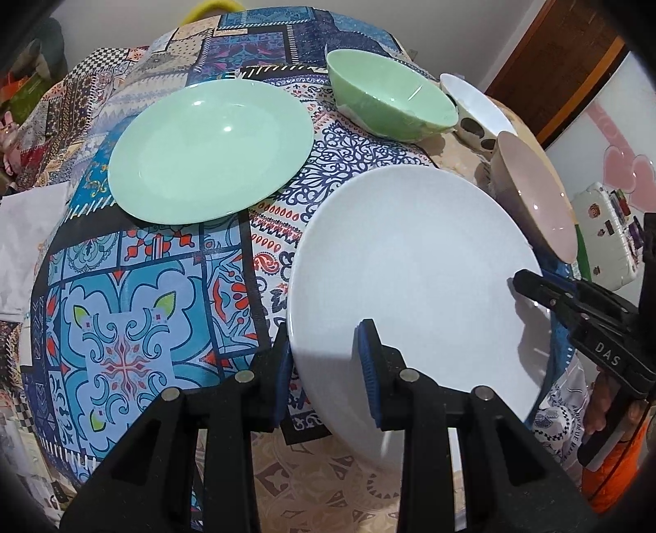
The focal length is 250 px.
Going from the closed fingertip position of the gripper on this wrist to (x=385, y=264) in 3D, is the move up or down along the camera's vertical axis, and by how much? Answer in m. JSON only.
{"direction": "up", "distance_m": 0.035}

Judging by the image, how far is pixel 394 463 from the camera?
0.09 metres

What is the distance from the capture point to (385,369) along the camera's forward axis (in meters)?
0.08

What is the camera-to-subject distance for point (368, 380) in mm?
85

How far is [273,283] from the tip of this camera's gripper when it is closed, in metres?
0.04

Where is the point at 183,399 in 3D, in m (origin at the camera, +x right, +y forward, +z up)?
(-0.046, 0.062, -0.043)

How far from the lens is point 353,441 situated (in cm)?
9.1

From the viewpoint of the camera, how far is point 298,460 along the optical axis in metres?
0.11

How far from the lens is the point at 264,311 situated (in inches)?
5.62

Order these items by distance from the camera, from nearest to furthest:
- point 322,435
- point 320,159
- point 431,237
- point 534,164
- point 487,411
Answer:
point 487,411
point 322,435
point 431,237
point 320,159
point 534,164

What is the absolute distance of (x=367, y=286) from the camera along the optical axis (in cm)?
13.4

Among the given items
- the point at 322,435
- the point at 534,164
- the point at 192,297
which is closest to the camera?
the point at 322,435

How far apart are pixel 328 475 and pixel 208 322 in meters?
0.11

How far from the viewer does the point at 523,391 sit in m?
0.12

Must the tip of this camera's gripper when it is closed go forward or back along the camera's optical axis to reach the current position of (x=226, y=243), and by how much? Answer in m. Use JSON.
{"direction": "forward", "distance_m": 0.023}

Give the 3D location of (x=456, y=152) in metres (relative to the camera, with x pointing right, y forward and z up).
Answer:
(0.143, 0.236, 0.126)

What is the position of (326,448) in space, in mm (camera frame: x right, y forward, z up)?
(-1, 112, -101)

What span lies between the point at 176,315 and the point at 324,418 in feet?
0.34

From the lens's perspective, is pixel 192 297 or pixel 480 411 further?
pixel 192 297

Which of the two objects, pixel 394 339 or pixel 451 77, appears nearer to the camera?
pixel 394 339

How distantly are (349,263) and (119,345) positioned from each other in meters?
0.15

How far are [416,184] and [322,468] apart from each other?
18.3 cm

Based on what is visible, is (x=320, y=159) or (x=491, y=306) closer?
(x=491, y=306)

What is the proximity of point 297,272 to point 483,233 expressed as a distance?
0.475ft

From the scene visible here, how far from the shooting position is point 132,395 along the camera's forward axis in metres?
0.10

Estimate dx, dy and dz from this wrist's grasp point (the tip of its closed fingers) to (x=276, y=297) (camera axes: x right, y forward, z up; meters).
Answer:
(-0.031, 0.016, 0.016)

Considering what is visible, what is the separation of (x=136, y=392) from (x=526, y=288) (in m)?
0.27
